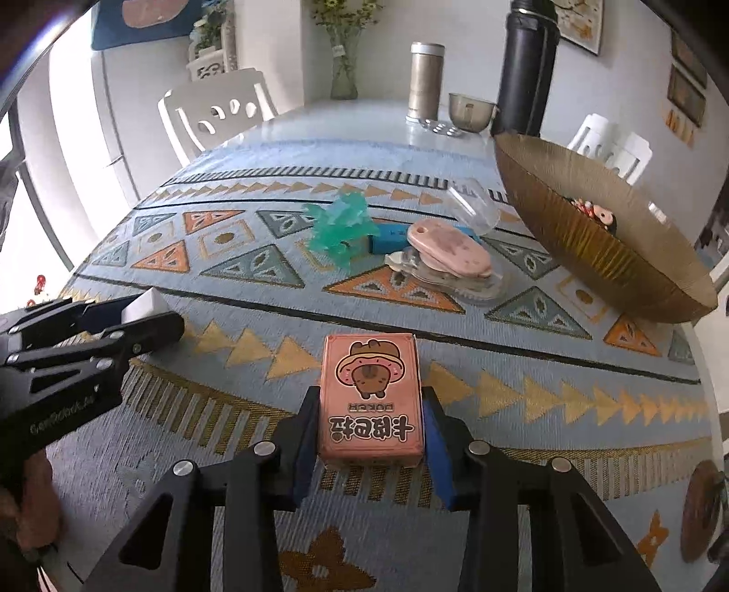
Identify the one closer to the camera: the surface at (475,281) or the surface at (315,472).
the surface at (315,472)
what is distance of the surface at (158,443) to the camera
10.6 centimetres
What distance separates the surface at (171,356) from the camera?
13.8 centimetres
